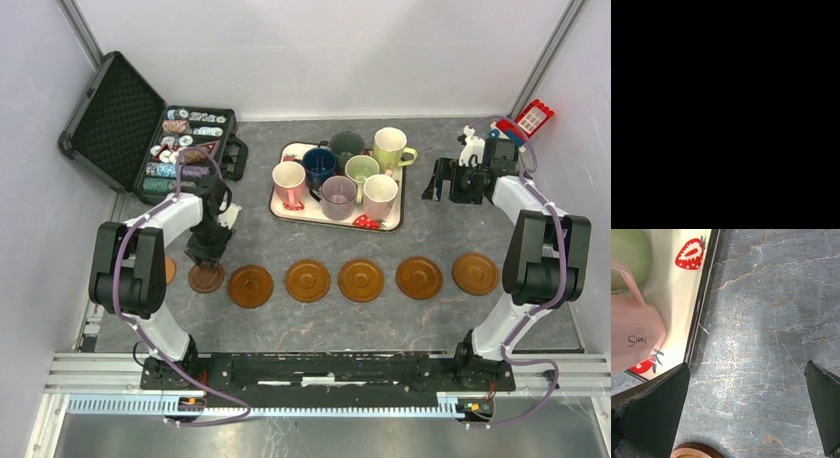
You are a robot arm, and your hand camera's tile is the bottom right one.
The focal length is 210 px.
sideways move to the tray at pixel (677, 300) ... Left 0.08 metres.
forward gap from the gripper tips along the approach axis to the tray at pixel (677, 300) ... 0.10 metres.
